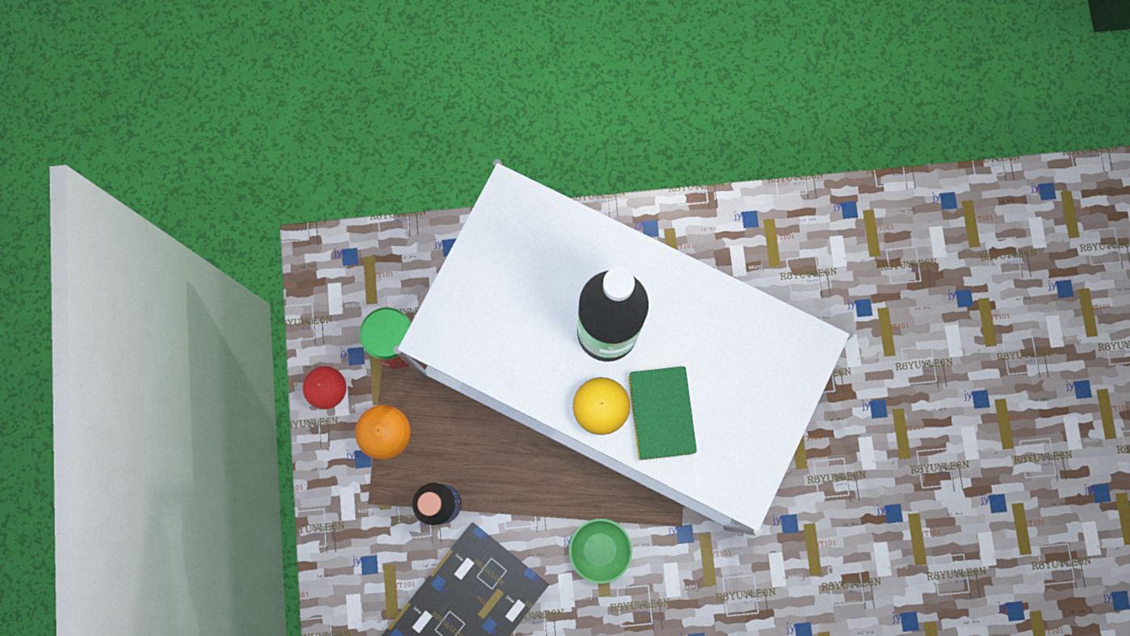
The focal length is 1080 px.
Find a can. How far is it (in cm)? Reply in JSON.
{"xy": [385, 335], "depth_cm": 149.8}
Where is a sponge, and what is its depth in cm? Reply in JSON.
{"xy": [662, 413], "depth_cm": 129.3}
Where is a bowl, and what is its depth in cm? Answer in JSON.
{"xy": [600, 550], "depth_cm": 155.3}
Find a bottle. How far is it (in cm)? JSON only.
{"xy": [436, 504], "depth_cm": 142.2}
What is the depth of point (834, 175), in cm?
165.4
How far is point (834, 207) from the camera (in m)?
1.645
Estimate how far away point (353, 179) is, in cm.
229.4
